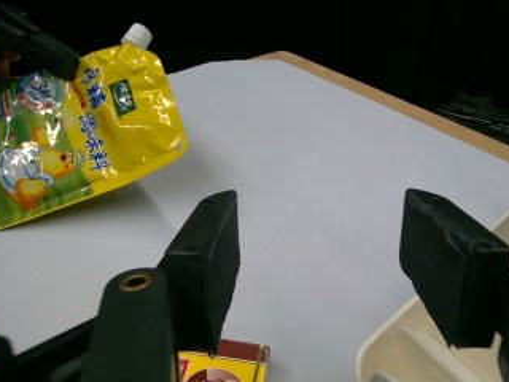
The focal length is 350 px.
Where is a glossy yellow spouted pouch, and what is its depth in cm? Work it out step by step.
Location: (77, 136)
Edge pixels: (57, 78), (94, 195)
Span in the image = sqrt((94 - 57)^2 + (195 - 78)^2) = 123 px
Real span ≈ 11.6 cm
Distance = focal length * real span / span in the image = 350 * 11.6 / 123 = 33.0 cm
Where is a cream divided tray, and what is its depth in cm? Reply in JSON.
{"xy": [404, 354], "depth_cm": 18.5}
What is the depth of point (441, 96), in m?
1.819
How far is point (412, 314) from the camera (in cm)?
20.6
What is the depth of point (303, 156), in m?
0.405
